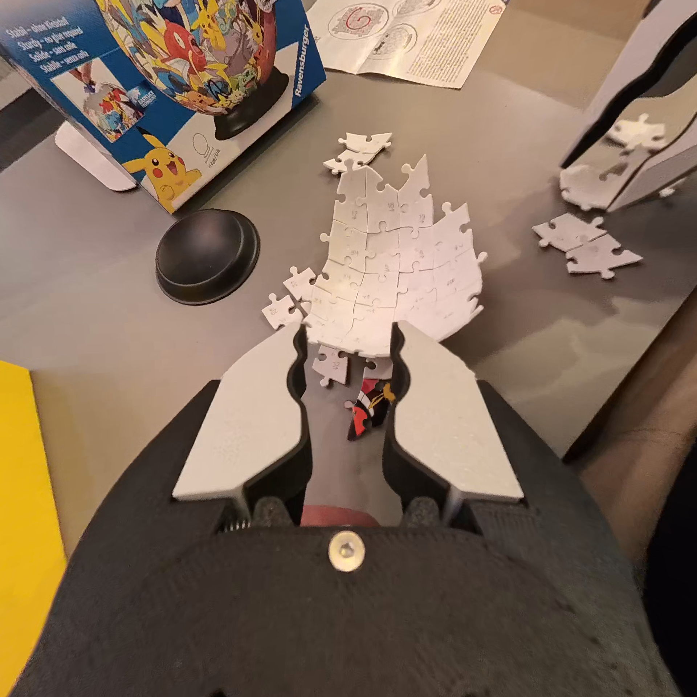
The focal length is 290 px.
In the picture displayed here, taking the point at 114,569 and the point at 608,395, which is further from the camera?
the point at 608,395

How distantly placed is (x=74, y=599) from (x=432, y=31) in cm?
43.8

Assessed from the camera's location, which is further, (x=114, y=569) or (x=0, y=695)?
(x=0, y=695)

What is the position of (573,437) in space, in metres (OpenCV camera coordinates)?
(0.123, 0.049, 0.160)

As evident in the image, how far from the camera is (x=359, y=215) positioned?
200 millimetres

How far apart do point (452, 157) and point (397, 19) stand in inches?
7.77

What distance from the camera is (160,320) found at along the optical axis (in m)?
0.229

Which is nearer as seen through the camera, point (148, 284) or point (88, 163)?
point (148, 284)

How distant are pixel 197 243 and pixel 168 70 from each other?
0.113 m

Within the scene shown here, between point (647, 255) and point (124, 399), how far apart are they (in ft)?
1.200

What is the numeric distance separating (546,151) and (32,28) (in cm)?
33.2

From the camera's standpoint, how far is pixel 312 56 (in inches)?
9.96

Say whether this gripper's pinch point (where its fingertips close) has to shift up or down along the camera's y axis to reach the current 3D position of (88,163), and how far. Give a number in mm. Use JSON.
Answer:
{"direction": "up", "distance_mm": 179}

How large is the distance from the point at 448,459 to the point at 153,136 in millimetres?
285

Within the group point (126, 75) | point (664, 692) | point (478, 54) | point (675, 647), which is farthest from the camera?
point (478, 54)

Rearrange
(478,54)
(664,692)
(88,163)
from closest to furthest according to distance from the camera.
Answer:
1. (664,692)
2. (478,54)
3. (88,163)

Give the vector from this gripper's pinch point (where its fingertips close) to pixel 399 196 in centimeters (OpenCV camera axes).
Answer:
(3.3, -9.0, 5.1)

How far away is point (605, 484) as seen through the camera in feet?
0.500

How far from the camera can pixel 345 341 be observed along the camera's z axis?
174mm

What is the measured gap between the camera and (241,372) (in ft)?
0.311

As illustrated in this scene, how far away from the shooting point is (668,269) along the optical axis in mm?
180

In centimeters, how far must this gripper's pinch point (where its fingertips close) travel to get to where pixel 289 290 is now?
9.2

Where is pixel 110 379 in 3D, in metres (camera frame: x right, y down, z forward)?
(-0.178, 0.023, 0.219)

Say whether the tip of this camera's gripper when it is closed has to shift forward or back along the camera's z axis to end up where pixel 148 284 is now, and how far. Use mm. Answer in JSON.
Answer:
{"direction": "forward", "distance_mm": 100}

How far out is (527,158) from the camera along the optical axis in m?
0.223

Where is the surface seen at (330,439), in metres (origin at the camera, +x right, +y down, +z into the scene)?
(-0.011, 0.056, 0.180)

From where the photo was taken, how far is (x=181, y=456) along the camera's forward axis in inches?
2.70
